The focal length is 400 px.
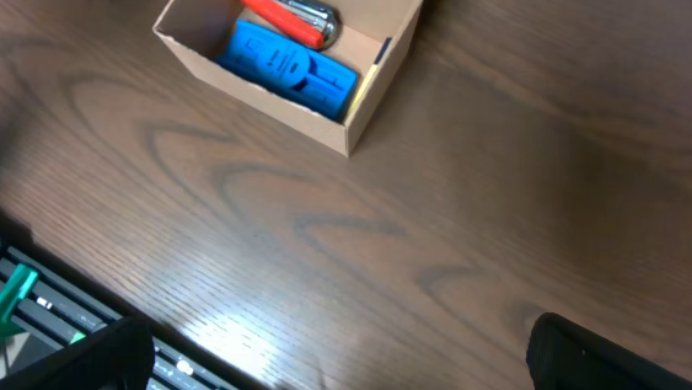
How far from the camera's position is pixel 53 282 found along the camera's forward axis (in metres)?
0.388

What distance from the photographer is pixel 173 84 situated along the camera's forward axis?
0.434m

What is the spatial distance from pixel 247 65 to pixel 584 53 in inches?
14.19

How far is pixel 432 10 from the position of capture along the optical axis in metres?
0.442

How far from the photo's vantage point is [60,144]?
0.427 meters

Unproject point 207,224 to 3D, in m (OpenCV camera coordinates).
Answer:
(-0.145, 0.031, 0.412)

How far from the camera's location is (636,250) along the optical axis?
40.2 cm

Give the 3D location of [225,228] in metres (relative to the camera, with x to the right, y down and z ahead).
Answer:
(-0.125, 0.034, 0.411)

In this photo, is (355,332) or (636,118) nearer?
(355,332)

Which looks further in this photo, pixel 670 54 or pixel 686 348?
pixel 670 54

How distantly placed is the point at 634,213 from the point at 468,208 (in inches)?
6.59

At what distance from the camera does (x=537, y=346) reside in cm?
9.1

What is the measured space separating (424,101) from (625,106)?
210 millimetres

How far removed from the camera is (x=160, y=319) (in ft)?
1.309

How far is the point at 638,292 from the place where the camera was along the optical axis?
1.298ft

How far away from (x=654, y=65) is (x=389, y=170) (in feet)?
1.003

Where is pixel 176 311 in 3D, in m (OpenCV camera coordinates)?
(-0.173, 0.119, 0.400)

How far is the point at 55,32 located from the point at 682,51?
2.268ft

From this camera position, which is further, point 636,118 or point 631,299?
point 636,118

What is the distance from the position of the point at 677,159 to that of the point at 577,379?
1.498ft

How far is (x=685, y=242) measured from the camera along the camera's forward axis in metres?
0.402
